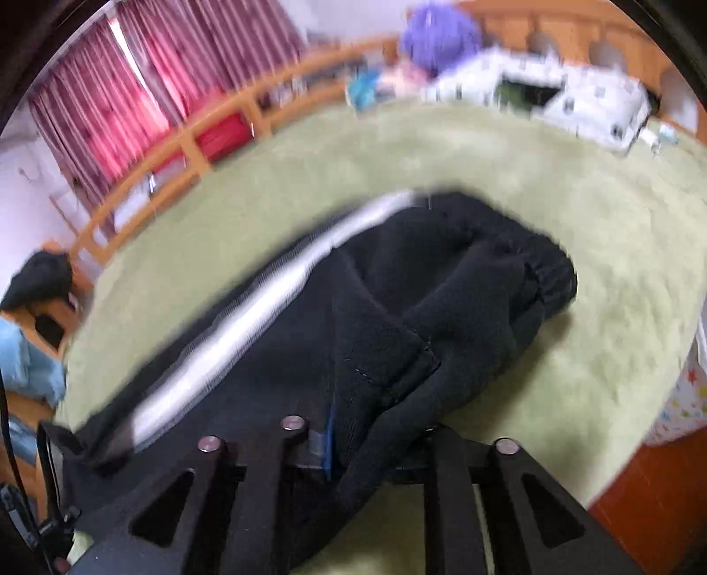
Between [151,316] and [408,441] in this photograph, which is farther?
[151,316]

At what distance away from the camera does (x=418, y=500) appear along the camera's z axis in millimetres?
129

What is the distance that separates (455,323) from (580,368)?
0.13 meters

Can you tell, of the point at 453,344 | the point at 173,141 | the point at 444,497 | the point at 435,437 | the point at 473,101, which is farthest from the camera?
the point at 173,141

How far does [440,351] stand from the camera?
0.09 metres

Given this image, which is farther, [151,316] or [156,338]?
[151,316]

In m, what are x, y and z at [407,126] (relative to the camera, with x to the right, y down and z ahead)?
(0.106, -0.380, 0.500)

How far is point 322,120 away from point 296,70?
0.28 metres

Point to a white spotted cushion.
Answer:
(575, 97)

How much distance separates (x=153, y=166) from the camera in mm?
730

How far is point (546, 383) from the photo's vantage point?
0.14 meters

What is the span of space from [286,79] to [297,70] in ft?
0.19

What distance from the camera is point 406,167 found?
368 mm

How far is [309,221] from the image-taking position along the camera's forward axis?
36.7 cm

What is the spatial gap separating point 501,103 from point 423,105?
22.9cm

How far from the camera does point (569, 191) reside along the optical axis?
0.23 metres

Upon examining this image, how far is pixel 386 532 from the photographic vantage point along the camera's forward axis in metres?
0.12

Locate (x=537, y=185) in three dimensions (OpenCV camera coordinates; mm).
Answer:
(214, -138, 252)
